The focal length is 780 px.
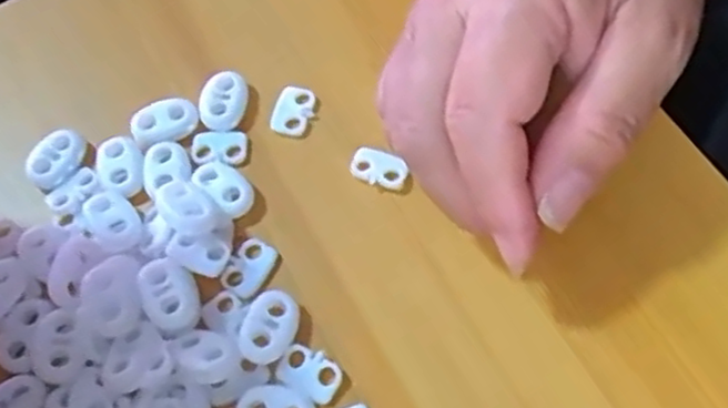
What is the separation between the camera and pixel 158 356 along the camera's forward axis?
0.705 feet

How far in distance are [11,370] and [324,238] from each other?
0.10 meters

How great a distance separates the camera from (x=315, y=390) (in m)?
0.22

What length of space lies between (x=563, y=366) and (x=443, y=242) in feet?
0.17

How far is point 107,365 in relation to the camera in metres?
0.22

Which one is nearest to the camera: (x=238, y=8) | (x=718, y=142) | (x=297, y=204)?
(x=297, y=204)

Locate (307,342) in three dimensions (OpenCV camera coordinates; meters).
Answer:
(-0.016, 0.040, 0.225)

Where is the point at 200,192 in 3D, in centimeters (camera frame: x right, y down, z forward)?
(-5.1, -0.4, 24.0)

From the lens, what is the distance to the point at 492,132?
0.19m

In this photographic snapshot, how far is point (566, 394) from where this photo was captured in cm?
21.6

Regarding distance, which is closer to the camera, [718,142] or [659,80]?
[659,80]

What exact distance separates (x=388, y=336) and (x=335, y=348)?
0.053 ft

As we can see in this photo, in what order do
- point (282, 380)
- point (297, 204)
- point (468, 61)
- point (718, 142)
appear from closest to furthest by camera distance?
point (468, 61) < point (282, 380) < point (297, 204) < point (718, 142)

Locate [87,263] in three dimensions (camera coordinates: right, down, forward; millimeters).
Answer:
(-85, 18, 238)

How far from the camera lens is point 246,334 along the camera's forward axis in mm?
222

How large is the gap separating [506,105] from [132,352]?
0.12 m

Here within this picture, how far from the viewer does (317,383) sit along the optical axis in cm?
21.8

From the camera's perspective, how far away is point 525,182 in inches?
7.80

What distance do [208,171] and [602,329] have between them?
13.0cm

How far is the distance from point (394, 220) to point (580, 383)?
0.242ft

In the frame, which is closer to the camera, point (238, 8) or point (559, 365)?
point (559, 365)

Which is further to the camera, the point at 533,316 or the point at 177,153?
the point at 177,153

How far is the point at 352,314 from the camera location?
23.1 cm
